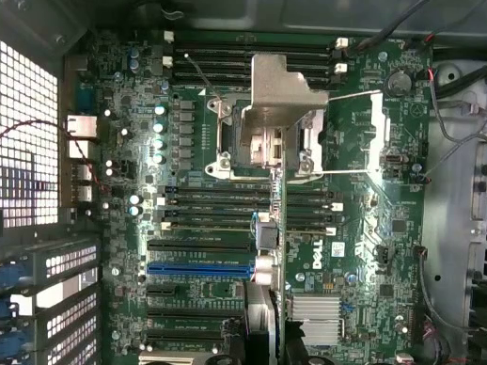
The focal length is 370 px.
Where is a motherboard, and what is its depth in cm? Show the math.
Pixel: (183, 203)
Edges: (96, 205), (422, 205)
Size in pixels = 422 - 96 = 326 px
True size ~ 28.8 cm
Depth = focal length * true size / size in pixels = 370 * 28.8 / 326 = 32.7 cm
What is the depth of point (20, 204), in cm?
23.9
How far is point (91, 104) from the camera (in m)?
0.32
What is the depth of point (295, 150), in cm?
32.0
